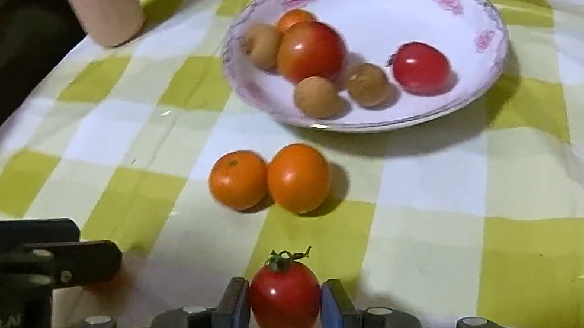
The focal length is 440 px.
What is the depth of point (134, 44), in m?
0.370
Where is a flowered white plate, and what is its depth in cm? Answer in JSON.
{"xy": [382, 7], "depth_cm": 31.2}
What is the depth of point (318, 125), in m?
0.225
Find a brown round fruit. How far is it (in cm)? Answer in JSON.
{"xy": [369, 87], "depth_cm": 24.4}
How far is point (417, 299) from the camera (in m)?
0.192
